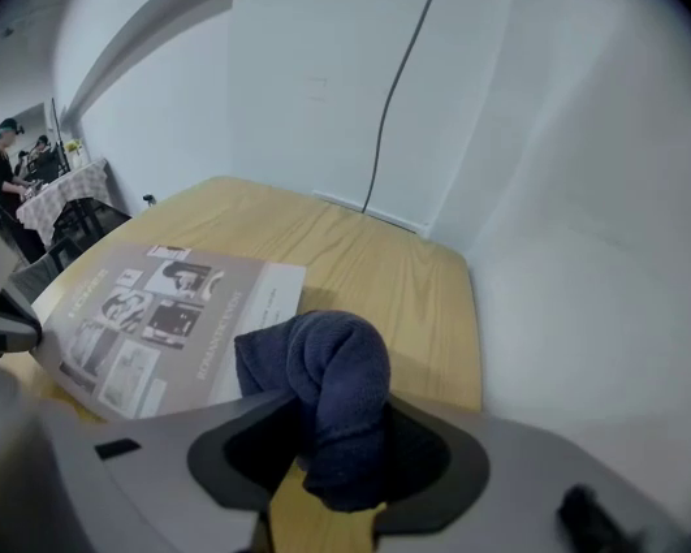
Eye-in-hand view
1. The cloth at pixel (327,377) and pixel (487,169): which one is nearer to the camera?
cloth at pixel (327,377)
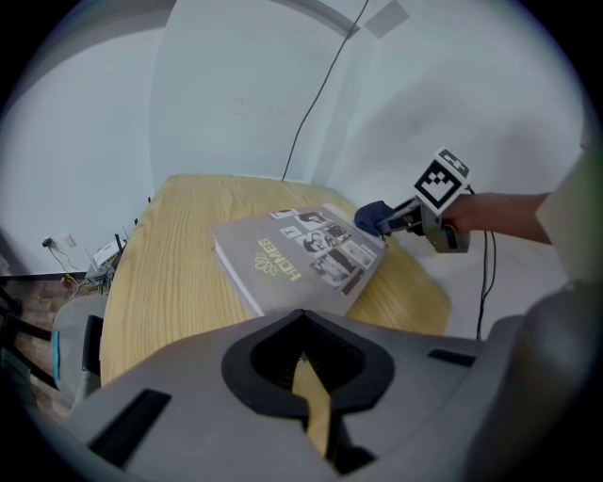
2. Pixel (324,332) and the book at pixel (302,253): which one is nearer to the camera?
pixel (324,332)
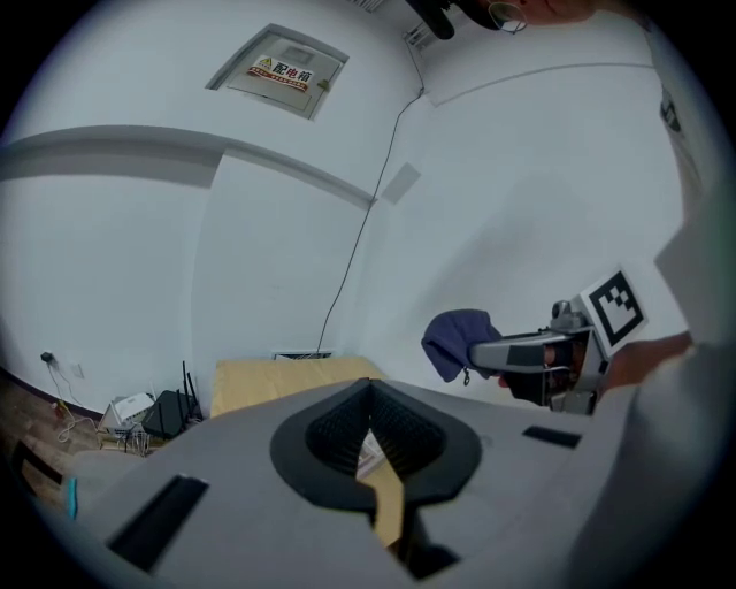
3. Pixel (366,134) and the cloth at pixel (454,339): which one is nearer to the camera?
cloth at pixel (454,339)
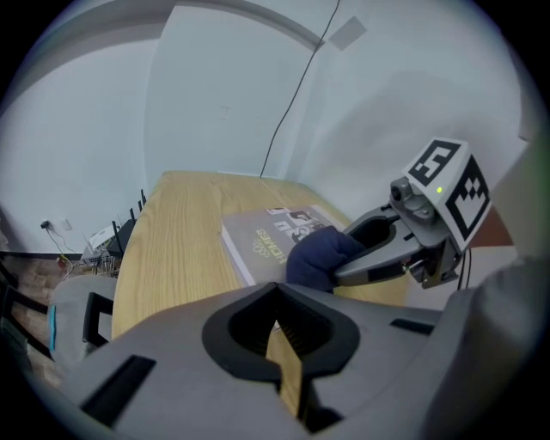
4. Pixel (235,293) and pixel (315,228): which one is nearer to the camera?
pixel (235,293)
